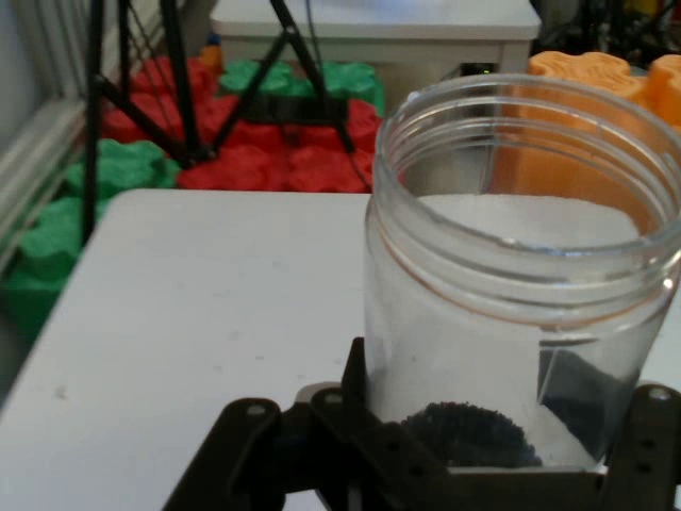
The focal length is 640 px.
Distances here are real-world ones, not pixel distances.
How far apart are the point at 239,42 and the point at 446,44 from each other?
0.389 metres

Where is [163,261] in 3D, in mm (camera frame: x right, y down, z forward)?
(-179, 5, 657)

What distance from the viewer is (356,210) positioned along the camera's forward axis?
2.394ft

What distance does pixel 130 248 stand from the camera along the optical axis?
671 mm

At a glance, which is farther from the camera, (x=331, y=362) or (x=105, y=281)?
(x=105, y=281)

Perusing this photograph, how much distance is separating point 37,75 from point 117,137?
0.475ft

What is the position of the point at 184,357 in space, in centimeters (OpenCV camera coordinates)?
(-13.3, 8.6, 55.5)

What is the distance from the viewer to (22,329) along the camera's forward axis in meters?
0.816

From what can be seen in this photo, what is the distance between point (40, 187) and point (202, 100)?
13.93 inches

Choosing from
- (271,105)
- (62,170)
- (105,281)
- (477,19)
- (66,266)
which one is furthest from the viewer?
(477,19)

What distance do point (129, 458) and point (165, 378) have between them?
0.076 meters

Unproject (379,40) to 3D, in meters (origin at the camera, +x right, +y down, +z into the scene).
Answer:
(0.076, -0.408, 1.221)

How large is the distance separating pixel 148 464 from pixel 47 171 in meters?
0.532

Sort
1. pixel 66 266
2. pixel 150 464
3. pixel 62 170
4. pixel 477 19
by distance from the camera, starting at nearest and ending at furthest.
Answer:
pixel 150 464 → pixel 66 266 → pixel 62 170 → pixel 477 19

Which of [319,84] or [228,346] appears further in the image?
[319,84]

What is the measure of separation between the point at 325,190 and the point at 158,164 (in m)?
0.252

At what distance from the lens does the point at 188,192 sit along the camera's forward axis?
0.758 metres

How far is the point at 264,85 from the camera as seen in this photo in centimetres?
111.3

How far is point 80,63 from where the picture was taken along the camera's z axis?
0.980 meters

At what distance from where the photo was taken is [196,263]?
655 millimetres

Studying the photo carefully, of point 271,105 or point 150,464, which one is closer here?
point 150,464

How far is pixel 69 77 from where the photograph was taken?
984 millimetres

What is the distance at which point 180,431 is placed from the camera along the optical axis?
1.628 ft
